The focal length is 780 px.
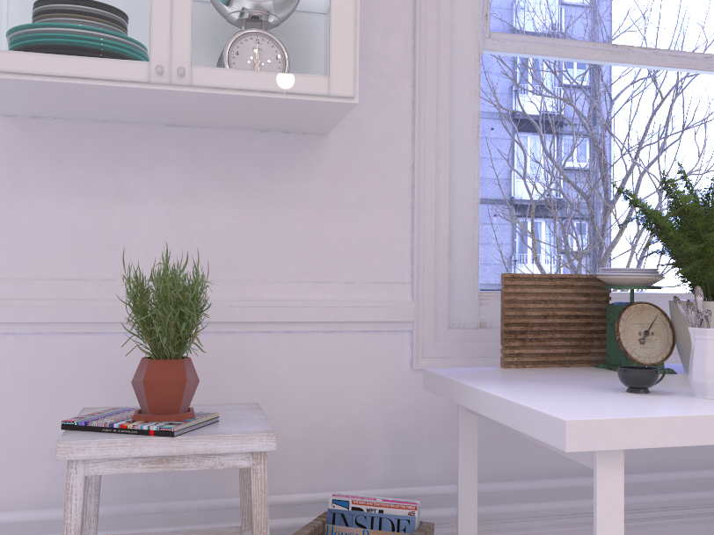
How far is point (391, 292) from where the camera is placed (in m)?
2.17

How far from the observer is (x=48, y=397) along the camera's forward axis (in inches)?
78.1

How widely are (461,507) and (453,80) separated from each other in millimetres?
1194

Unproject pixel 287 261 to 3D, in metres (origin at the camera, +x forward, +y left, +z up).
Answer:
(2.12, 0.19, 0.02)

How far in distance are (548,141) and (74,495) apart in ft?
16.7

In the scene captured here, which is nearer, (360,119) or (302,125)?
(302,125)

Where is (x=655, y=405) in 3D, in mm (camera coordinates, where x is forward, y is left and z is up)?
(1332, -517, -239)

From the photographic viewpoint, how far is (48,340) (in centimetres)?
199

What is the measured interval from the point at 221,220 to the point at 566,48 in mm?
1236

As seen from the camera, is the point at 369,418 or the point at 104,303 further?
the point at 369,418

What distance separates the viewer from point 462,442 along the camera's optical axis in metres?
1.87

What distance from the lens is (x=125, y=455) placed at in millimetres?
1462

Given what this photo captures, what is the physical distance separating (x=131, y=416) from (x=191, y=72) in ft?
2.40

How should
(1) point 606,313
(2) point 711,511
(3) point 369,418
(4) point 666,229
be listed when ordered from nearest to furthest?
(4) point 666,229
(1) point 606,313
(3) point 369,418
(2) point 711,511

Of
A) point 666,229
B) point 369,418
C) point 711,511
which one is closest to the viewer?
point 666,229

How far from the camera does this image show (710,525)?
7.79 feet

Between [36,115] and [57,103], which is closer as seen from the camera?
[57,103]

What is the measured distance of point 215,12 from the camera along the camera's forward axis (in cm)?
170

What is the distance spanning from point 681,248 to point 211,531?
49.8 inches

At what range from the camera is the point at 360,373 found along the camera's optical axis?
7.07 ft

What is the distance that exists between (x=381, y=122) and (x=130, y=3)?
30.3 inches

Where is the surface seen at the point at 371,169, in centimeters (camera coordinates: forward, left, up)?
(217, -4, 27)

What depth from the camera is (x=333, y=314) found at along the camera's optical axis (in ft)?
6.95
